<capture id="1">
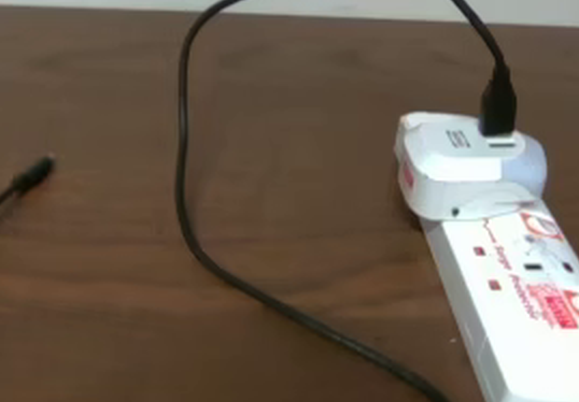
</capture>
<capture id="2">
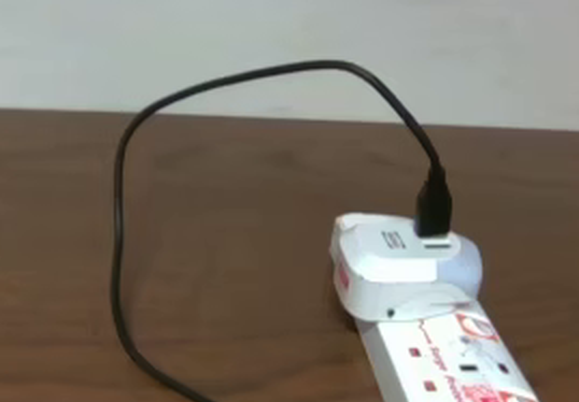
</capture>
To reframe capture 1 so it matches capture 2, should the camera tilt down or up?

Up

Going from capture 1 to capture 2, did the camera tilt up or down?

Up

